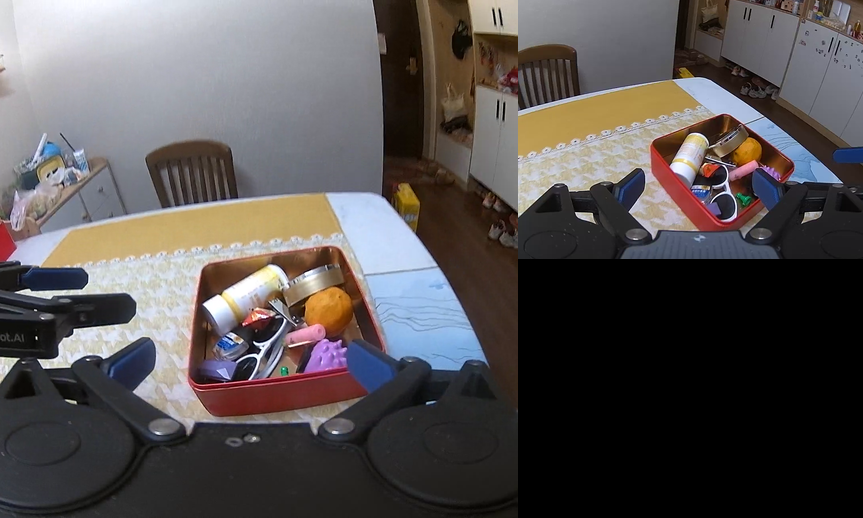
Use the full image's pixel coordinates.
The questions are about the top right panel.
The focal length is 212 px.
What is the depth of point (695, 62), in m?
2.748
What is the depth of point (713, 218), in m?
0.237
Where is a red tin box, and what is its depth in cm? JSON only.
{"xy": [673, 187], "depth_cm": 29.4}
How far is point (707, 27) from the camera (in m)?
2.887
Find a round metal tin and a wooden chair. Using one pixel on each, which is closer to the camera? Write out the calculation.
Round metal tin: at (728, 142), depth ≈ 34.5 cm
Wooden chair: at (543, 74), depth ≈ 88.0 cm
Depths: 34.5 < 88.0
Closer to the camera: round metal tin
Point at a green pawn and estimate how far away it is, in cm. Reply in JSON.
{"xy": [743, 198], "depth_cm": 31.7}
